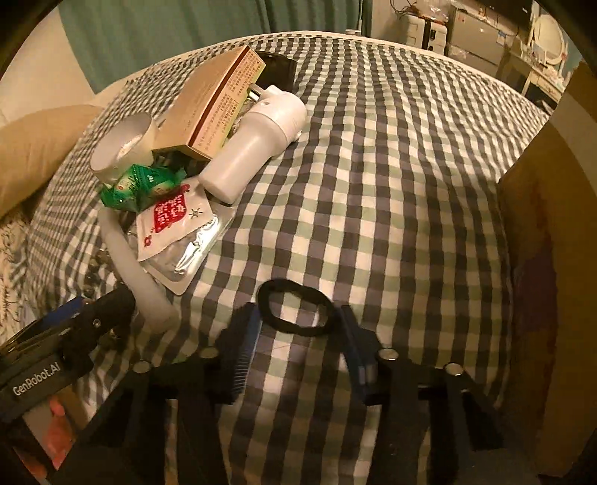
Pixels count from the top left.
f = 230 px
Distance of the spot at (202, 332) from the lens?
~12 centimetres.
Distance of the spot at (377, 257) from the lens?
~13 centimetres.
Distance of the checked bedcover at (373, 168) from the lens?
~15 centimetres.
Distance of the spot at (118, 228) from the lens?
~14 centimetres.
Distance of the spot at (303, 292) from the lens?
~12 centimetres.
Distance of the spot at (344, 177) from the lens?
~15 centimetres.
